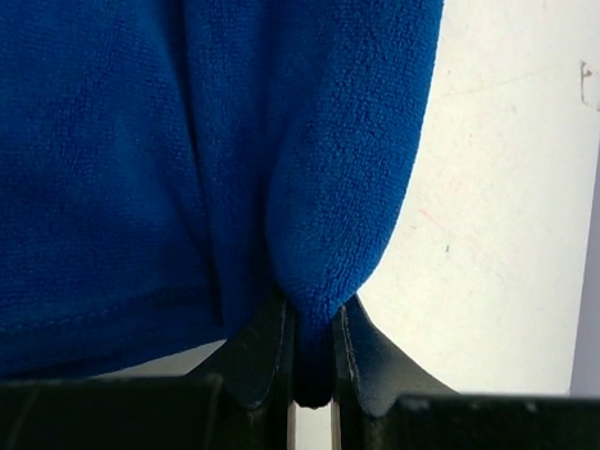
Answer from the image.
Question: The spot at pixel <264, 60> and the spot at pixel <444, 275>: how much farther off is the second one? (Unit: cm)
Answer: 16.1 centimetres

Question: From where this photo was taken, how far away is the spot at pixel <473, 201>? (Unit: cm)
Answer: 32.2 centimetres

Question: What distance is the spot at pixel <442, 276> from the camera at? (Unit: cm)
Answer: 29.3 centimetres

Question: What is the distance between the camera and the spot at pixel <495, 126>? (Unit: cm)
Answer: 34.8 centimetres

